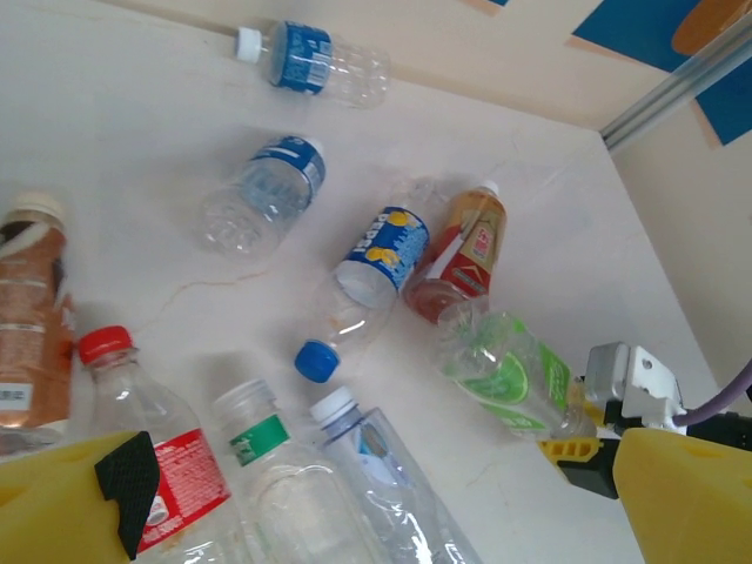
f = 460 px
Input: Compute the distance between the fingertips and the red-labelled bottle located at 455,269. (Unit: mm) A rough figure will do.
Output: approx. 326 millimeters
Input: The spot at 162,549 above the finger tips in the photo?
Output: no
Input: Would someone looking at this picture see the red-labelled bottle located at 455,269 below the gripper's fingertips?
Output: no
